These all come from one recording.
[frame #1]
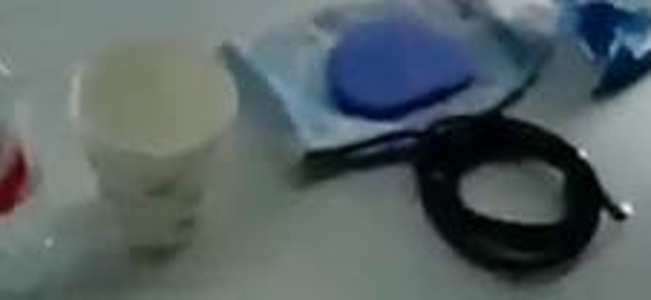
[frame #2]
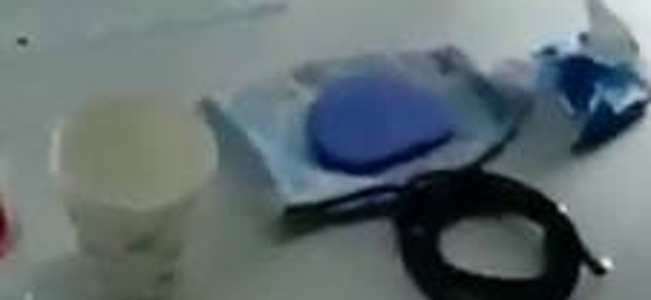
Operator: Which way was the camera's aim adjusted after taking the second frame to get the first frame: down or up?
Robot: down
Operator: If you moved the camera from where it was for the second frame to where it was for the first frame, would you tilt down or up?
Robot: down
